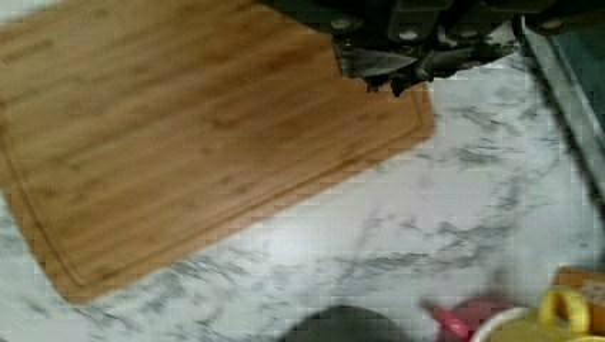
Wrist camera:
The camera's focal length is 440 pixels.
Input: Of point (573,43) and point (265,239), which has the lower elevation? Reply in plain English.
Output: Point (265,239) is lower.
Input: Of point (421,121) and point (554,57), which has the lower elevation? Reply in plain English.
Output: Point (421,121) is lower.
